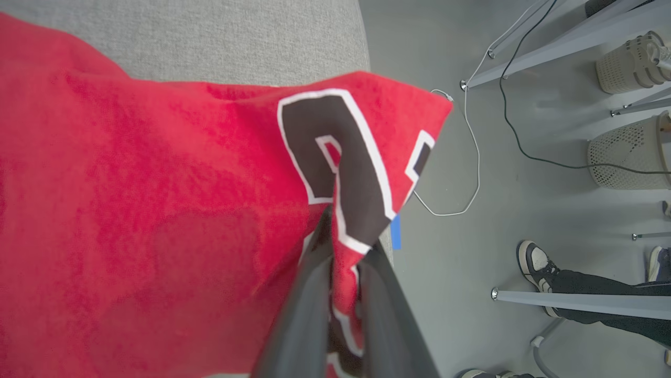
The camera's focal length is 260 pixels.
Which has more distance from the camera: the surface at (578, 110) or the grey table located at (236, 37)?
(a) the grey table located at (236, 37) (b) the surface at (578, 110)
b

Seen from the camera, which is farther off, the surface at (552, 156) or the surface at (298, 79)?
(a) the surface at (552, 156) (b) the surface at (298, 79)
a

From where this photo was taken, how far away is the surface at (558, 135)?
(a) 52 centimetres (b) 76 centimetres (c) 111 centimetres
c

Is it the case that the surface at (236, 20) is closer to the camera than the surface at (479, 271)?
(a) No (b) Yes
b

